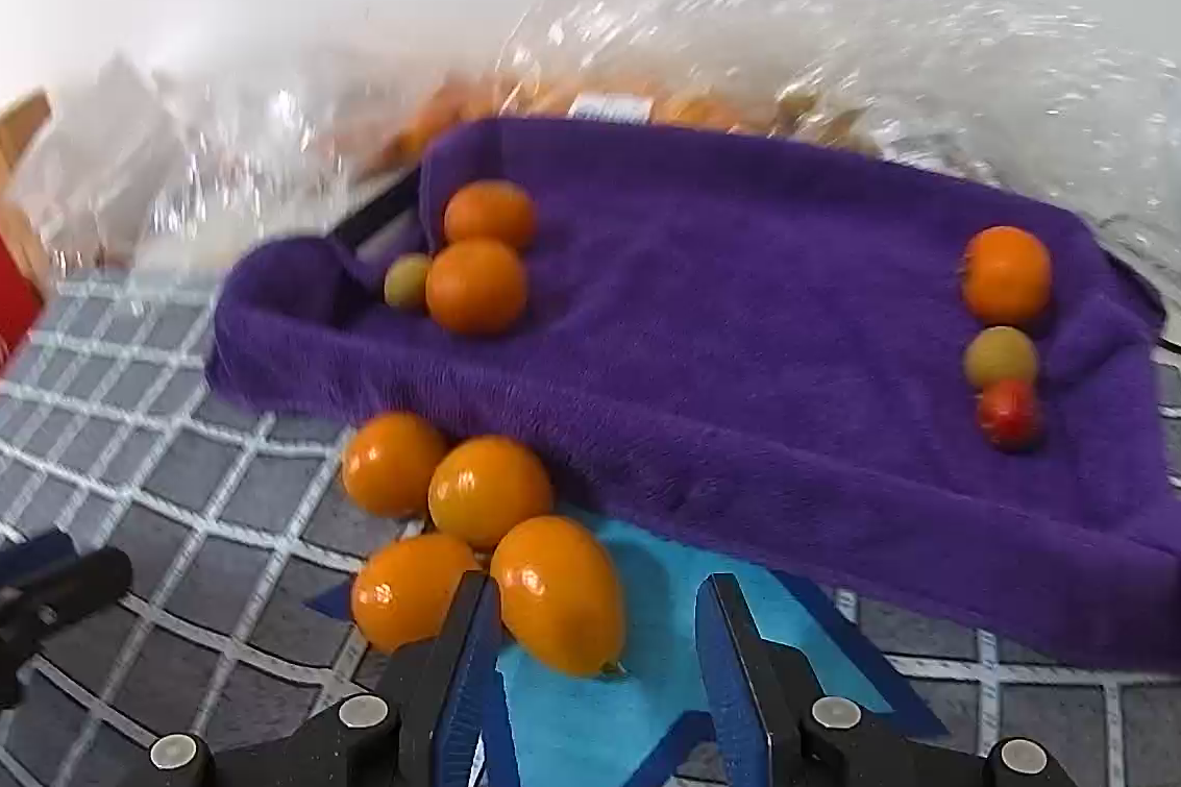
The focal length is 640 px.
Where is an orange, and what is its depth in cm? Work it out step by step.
Location: (492, 482)
Endpoints: (435, 522), (536, 458)
Apparent span = sqrt((536 - 435)^2 + (522 - 458)^2) = 120 px
Real span: about 3.2 cm
Distance = focal length * real span / apparent span = 640 * 3.2 / 120 = 17.1 cm
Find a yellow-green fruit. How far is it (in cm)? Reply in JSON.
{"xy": [1002, 354], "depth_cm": 18.6}
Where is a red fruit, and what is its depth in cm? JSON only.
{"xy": [1008, 411], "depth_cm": 17.2}
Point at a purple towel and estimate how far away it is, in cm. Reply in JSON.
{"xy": [730, 364], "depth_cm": 22.0}
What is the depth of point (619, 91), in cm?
34.6
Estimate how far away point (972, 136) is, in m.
0.27
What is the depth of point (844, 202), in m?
0.28
